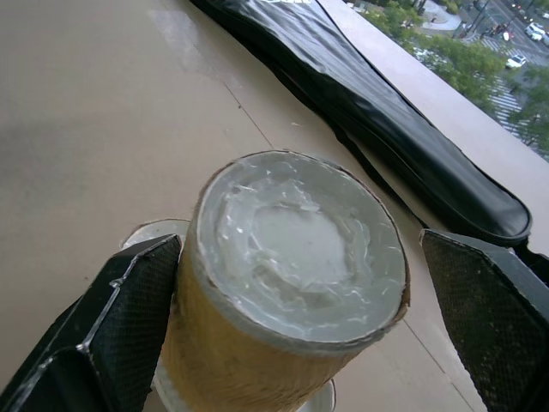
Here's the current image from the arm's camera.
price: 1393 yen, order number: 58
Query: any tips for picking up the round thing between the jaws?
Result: grip the sides gently, keep it upright
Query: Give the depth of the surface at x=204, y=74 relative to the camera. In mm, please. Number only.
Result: 390
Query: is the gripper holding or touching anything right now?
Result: its jaws are open on either side of a tan, cup-like cylinder, but it doesn't look firmly gripped.
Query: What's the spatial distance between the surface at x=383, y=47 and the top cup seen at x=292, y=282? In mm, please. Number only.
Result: 607
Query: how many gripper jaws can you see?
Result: two
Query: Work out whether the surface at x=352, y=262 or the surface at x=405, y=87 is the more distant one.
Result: surface at x=405, y=87
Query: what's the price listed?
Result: 1393 yen
